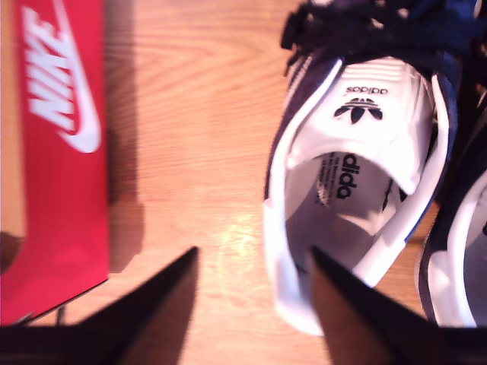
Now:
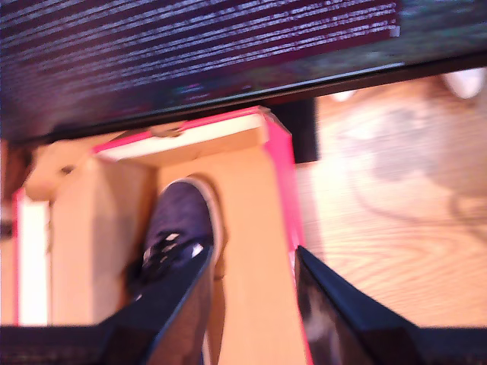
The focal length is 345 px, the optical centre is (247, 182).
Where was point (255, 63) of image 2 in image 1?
out of view
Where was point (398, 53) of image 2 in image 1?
out of view
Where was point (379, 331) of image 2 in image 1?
on the gripper
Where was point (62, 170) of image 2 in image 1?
out of view
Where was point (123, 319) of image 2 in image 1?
on the gripper
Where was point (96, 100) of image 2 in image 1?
out of view
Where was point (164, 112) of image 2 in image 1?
out of view
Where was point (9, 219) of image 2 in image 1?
out of view
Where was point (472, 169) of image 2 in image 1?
out of view
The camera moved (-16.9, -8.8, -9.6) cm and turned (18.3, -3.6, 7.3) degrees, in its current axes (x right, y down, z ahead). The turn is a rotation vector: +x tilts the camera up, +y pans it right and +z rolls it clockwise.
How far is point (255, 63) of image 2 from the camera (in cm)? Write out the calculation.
In image 1: out of view, so can't triangulate
Depth: about 27.9 cm
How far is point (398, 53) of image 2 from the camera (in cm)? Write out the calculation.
In image 1: out of view, so can't triangulate
Depth: about 26.8 cm
